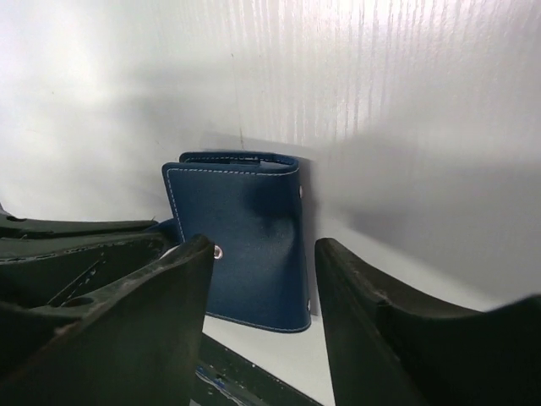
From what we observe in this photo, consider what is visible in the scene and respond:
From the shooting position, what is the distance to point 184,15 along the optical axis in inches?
6.59

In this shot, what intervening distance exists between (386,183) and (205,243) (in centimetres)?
8.2

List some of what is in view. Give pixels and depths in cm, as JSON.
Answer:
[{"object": "holder", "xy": [246, 237], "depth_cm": 17.4}]

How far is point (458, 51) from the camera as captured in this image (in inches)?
4.35

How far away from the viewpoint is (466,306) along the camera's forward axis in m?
0.148

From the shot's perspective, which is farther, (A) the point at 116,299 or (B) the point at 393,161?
(B) the point at 393,161

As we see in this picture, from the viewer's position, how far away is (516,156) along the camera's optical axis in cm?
11.4

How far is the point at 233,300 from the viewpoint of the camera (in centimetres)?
19.9

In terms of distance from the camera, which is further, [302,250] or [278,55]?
[302,250]

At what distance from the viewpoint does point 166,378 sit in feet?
0.291

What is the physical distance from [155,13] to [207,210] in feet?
0.362

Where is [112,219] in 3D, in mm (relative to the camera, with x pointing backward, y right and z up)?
(-314, -145, -16)

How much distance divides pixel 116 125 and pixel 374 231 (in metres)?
0.195

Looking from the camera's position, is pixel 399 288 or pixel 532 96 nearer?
pixel 399 288

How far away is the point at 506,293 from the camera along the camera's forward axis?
135 millimetres

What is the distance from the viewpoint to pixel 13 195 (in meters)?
0.498

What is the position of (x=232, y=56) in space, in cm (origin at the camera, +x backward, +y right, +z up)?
(-16.1, -1.7, 7.1)

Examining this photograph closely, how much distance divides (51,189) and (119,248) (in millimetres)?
261
